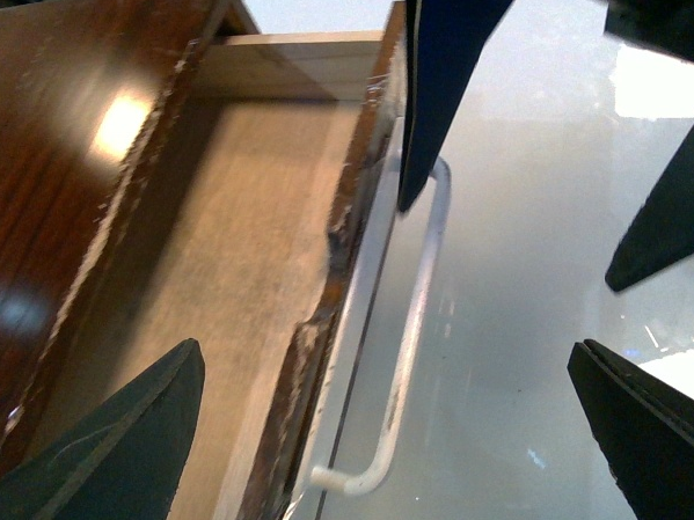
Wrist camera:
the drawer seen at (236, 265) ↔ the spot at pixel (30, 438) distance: 12.3 cm
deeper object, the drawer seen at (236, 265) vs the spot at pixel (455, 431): The spot at pixel (455, 431)
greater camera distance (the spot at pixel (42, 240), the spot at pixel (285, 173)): The spot at pixel (285, 173)
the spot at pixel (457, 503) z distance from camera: 31.3 cm
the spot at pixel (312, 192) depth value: 27.1 cm
